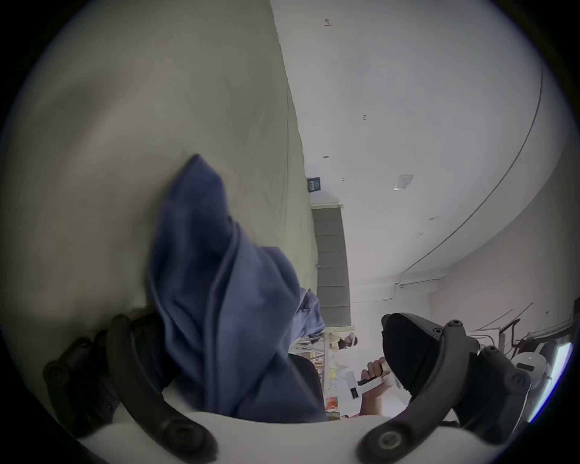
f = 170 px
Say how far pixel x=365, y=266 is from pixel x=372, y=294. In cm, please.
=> ~101.5 centimeters
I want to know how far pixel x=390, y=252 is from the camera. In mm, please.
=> ~2958 millimeters
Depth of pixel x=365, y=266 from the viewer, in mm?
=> ~3330 millimeters
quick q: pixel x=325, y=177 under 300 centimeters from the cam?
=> yes
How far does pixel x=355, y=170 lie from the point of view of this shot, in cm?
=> ~133.4 centimeters
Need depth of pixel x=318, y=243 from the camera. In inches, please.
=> ~59.0 inches
